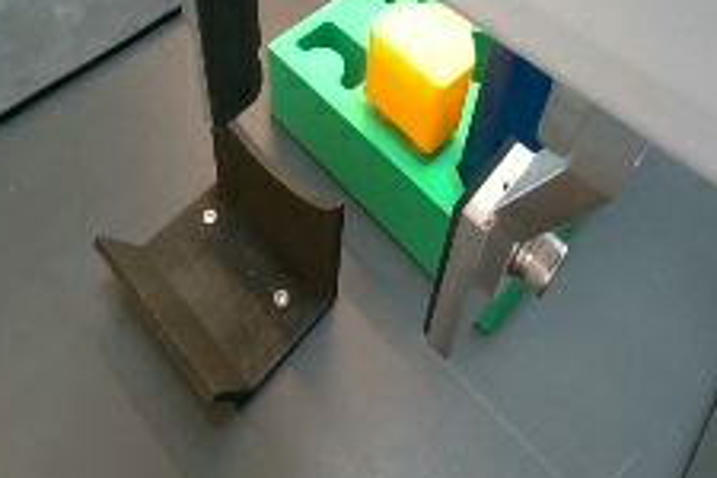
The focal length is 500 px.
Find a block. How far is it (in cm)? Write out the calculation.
Pixel: (422, 55)
Opposite edges: (369, 72), (467, 83)
Apparent size = sqrt((467 - 369)^2 + (83 - 72)^2) = 99 px
Real size: about 6.5 cm
Depth = focal length * real size / apparent size = 500 * 6.5 / 99 = 32.8 cm
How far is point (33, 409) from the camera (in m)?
0.30
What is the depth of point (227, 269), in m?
0.35
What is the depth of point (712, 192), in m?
0.40
